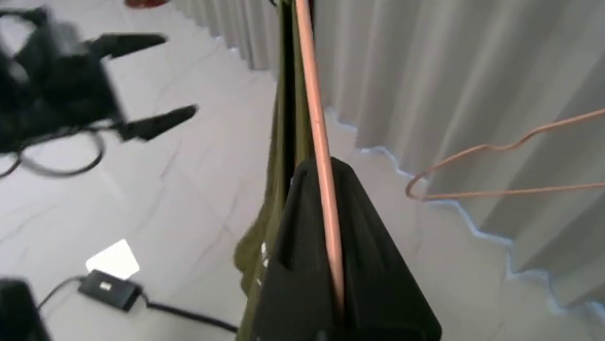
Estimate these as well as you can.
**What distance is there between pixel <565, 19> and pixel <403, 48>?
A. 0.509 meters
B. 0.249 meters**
A.

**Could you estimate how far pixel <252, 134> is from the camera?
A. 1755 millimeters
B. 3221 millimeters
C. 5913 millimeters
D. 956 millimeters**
A.

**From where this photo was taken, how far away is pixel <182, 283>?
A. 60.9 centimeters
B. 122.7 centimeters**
B.

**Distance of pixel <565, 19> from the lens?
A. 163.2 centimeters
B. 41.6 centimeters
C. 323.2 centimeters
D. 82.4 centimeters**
D.

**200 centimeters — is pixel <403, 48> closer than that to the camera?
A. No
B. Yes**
B.

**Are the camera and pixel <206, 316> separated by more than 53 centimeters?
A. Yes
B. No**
A.

